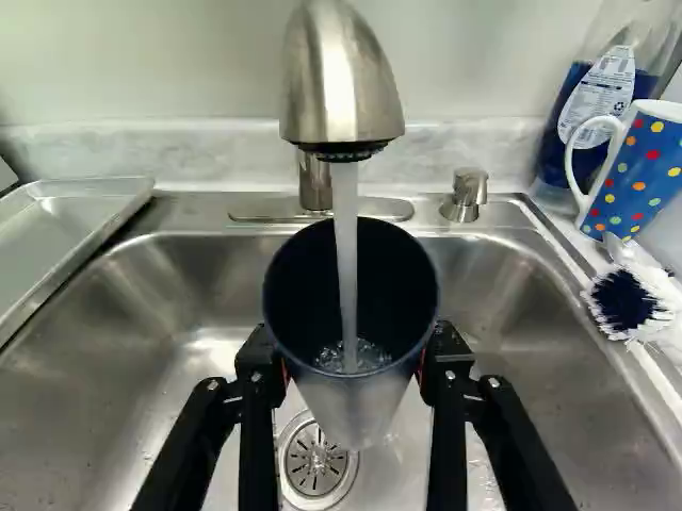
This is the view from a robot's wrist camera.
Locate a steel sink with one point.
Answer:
(x=128, y=309)
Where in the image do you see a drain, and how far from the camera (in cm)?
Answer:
(x=317, y=463), 33.9 centimetres
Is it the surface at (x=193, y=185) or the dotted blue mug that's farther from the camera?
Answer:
The surface at (x=193, y=185), it's more distant.
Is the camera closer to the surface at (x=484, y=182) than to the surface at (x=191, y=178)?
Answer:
Yes.
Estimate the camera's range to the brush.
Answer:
Maybe 20.1 centimetres.
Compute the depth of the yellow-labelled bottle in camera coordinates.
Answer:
I'd need a view that shows the yellow-labelled bottle, and this one doesn't.
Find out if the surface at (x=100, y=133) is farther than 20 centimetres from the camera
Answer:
Yes.
